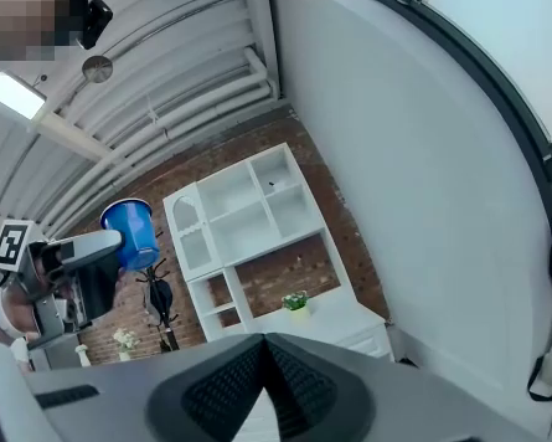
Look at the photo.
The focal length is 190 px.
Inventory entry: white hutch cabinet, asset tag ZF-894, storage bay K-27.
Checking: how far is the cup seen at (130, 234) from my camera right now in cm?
19.7
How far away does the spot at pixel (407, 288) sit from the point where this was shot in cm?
99.4
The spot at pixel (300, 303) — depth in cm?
116.6
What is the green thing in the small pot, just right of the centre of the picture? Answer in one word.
Plant
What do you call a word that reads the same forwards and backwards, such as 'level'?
A palindrome
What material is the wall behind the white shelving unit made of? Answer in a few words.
Reddish-brown brick
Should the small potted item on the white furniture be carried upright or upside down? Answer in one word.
Upright
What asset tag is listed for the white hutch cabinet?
The asset tag listed for the white hutch cabinet is ZF-894.
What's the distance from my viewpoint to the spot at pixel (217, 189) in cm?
150.2
